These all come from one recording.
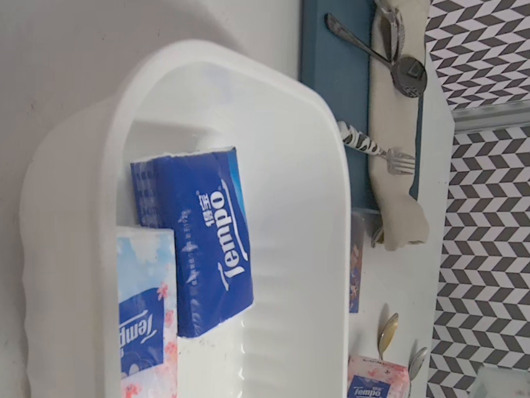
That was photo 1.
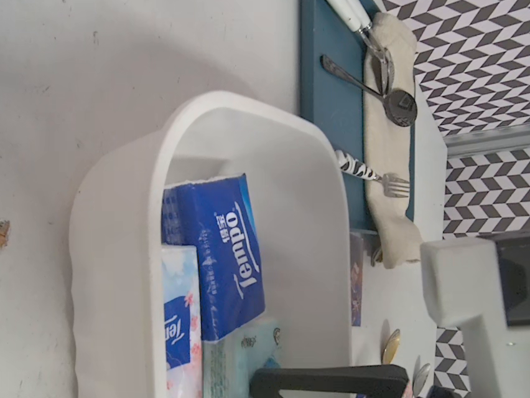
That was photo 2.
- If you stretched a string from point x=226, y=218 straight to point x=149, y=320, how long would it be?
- It's about 0.096 m.
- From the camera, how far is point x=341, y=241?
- I'd estimate 0.272 m.
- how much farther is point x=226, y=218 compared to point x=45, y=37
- Just about 0.061 m.
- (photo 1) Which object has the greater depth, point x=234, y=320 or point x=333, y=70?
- point x=333, y=70
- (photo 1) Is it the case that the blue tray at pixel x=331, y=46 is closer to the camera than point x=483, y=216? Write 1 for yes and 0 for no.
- 1
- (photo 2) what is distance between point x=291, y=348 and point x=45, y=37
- 0.216 m
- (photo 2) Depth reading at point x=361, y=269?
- I'd estimate 0.445 m.
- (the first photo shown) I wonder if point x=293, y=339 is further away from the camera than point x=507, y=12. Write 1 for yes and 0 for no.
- 0
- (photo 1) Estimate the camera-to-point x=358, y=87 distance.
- Roughly 0.419 m.
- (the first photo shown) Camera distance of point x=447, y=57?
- Close to 0.738 m.
